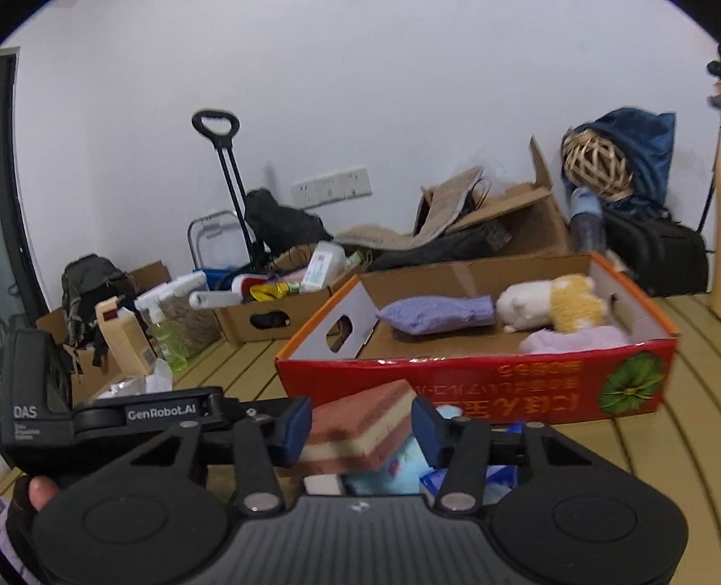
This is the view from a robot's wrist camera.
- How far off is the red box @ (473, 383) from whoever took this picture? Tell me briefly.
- Seen from the camera, the red box @ (473, 383) lies at a depth of 221 mm.
